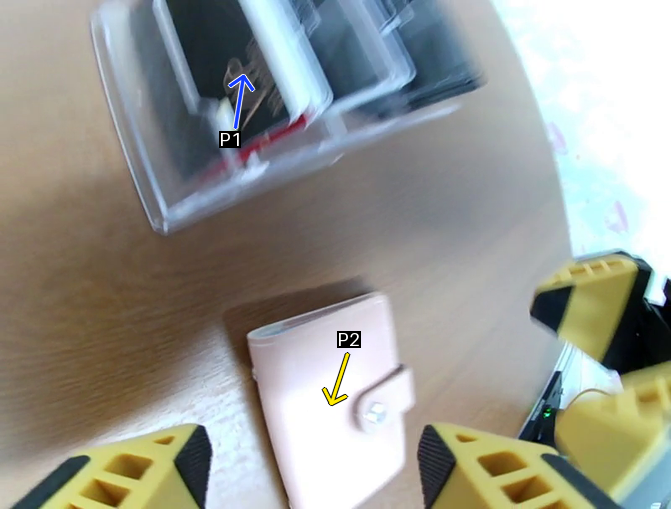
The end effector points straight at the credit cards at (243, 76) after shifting 24 millimeters to the left and 91 millimeters up.
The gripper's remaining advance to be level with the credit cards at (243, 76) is 45 millimeters.
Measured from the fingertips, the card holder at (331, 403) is 58 millimeters away.
